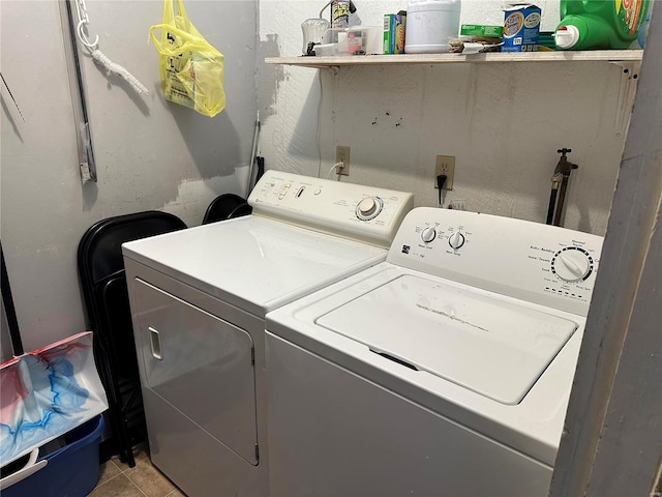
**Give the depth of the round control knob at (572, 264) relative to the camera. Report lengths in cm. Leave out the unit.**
164

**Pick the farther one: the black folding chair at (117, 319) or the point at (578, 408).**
black folding chair at (117, 319)

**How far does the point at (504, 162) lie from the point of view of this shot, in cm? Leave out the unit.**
198

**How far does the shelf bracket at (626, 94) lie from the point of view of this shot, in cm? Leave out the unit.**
172

